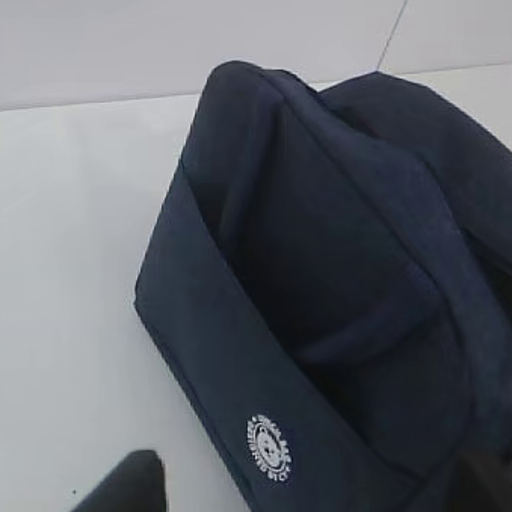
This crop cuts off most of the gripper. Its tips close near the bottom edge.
<question>Can you tell how far the small round white logo is from the camera?</question>
<answer>14.1 inches</answer>
<question>do i go right to grab the small round white logo?</question>
<answer>No</answer>
